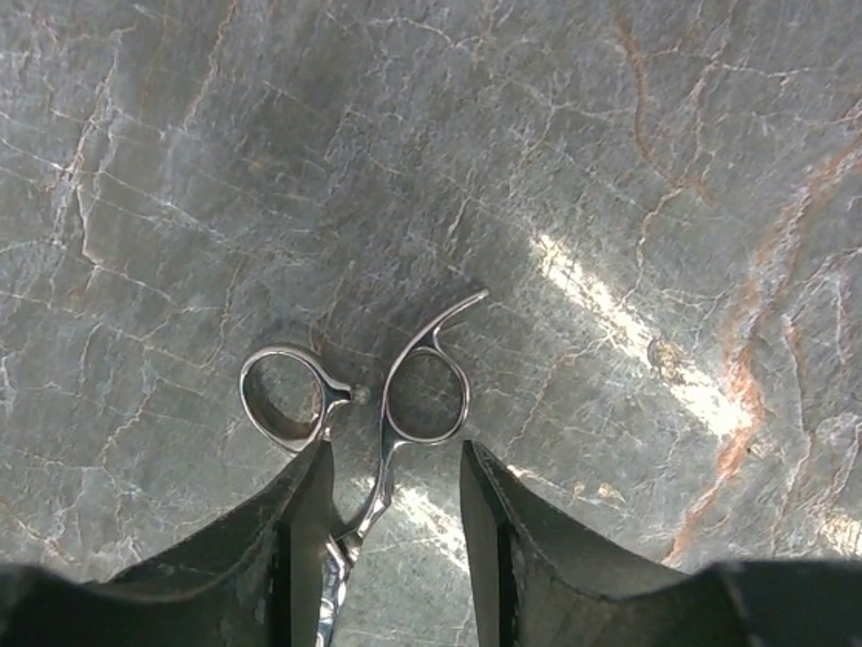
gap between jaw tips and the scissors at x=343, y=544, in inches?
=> About 1.5 in.
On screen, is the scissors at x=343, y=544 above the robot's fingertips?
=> No.
